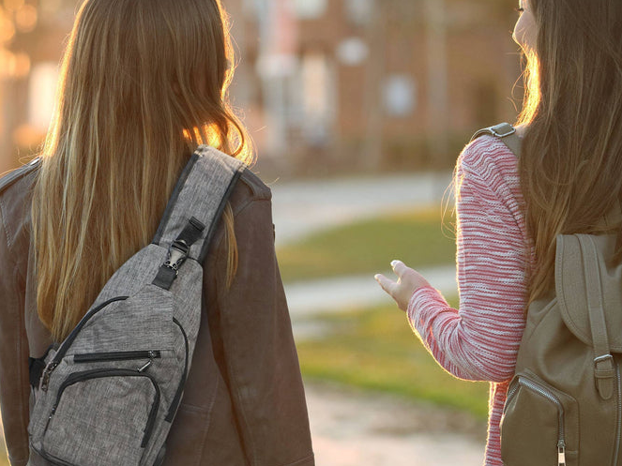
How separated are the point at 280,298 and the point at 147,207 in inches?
10.1

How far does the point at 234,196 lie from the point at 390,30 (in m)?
52.2

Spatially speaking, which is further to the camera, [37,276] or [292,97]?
[292,97]

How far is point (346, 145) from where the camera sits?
52226mm

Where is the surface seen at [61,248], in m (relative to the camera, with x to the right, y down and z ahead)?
(-0.38, 0.02, 2.35)

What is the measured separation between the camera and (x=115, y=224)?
2.33 metres

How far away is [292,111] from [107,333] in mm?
52441

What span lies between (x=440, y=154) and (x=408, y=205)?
1825 cm

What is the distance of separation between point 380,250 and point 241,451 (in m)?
21.8

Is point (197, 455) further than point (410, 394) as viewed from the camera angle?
No

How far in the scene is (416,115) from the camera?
186 ft

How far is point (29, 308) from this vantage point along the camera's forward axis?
95.5 inches

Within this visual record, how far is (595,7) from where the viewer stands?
2.47m

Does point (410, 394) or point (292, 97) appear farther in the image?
point (292, 97)

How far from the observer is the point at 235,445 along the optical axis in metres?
2.41

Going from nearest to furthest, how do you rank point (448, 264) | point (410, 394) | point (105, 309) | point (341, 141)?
point (105, 309)
point (410, 394)
point (448, 264)
point (341, 141)

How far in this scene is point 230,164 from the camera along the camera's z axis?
2.35 metres

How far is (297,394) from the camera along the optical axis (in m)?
2.45

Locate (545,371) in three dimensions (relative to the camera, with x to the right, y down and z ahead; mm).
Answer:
(356, 211, 2380)

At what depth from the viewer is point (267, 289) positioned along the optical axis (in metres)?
2.38

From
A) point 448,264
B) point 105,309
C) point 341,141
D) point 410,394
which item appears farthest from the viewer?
point 341,141

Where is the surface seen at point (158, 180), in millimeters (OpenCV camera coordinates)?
(-232, -80, 2360)

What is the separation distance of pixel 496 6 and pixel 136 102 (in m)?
43.5
